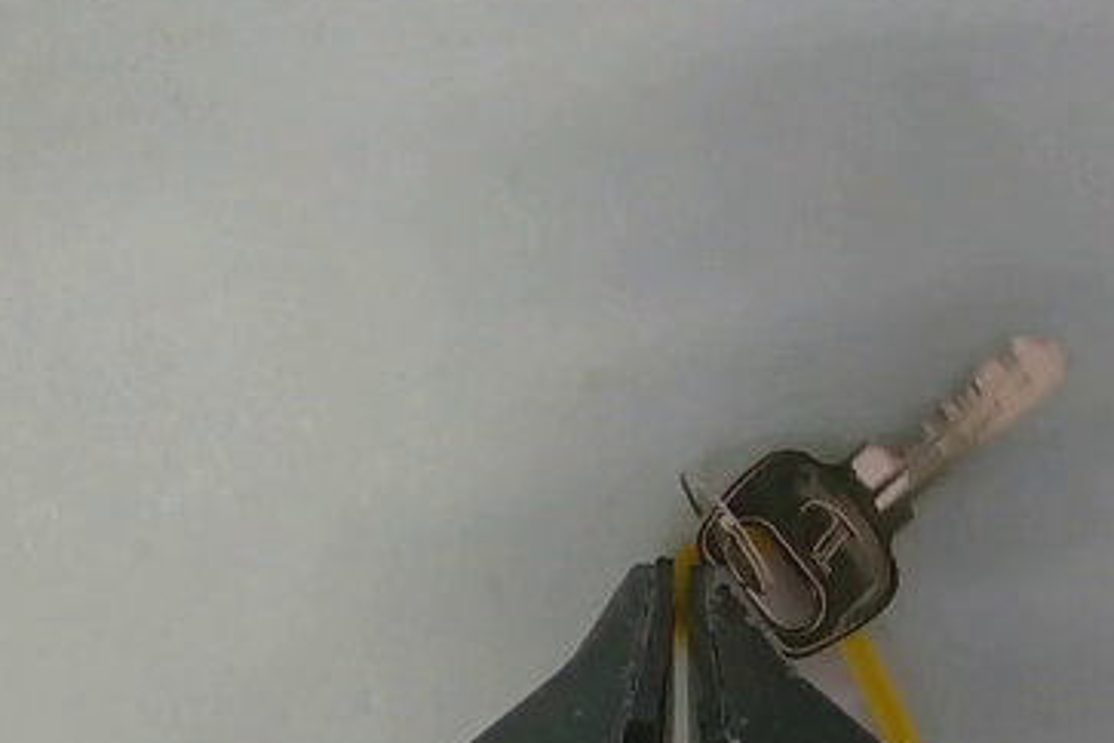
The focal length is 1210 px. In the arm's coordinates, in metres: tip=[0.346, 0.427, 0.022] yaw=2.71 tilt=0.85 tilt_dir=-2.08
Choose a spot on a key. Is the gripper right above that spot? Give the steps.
Key: pixel (876, 489)
Spot straight below the gripper: (674, 581)
Error right in the picture: about 0.025 m
Error up in the picture: about 0.012 m
Picture right, in the arm's axes = (cos(yaw), sin(yaw)) = (cos(2.71), sin(2.71)) = (-0.908, 0.418)
Picture up, in the arm's axes = (-sin(yaw), cos(yaw)) = (-0.418, -0.908)
Move = error right * picture right + error up * picture up = 0.025 * (-0.908, 0.418) + 0.012 * (-0.418, -0.908) = (-0.028, 0.000) m
New position = tip + move = (0.346, 0.427) + (-0.028, 0.000) = (0.318, 0.427) m
Distance to move = sqrt((-0.028)^2 + 0.000^2) = 0.028 m
Lined up (within 0.02 m)? 0.028 >= 0.02, so no
